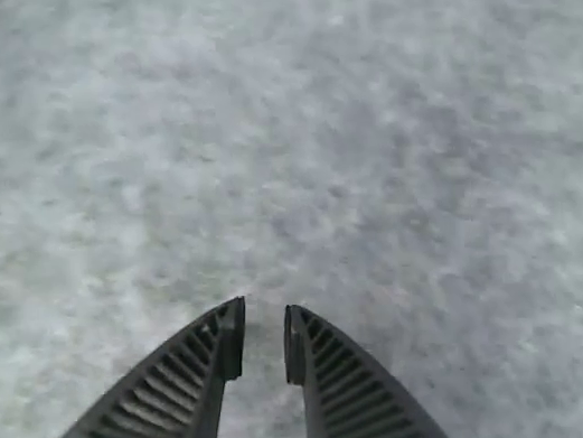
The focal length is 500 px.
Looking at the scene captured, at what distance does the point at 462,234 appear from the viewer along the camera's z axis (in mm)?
147

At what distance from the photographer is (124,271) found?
14.9 centimetres

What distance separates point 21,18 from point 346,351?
147mm

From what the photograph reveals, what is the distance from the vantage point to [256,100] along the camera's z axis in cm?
16.1

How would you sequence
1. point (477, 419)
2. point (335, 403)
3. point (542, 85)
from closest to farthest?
point (335, 403)
point (477, 419)
point (542, 85)

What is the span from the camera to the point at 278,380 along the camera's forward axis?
5.59 inches

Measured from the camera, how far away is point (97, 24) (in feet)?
0.54

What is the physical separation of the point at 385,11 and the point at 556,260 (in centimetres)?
9.3

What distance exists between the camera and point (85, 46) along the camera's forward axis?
0.540ft

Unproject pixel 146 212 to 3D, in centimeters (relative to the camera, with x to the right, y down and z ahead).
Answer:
(-4.5, -0.2, 15.6)

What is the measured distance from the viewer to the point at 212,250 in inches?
5.89

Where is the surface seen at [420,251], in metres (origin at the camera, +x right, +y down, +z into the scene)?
(0.038, 0.009, 0.146)

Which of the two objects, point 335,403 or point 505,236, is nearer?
point 335,403

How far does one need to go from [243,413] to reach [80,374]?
1.88 inches

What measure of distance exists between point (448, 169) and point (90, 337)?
11.5cm

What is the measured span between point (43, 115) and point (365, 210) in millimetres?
104

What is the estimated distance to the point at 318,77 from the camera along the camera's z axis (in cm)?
16.1

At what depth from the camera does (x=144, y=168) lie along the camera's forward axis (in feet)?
0.52

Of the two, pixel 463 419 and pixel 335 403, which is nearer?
pixel 335 403

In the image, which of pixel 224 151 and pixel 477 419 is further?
pixel 224 151

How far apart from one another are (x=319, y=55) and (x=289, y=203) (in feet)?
0.16

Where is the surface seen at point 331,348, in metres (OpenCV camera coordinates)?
(0.009, 0.029, 0.111)

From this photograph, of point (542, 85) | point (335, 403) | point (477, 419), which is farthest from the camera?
point (542, 85)
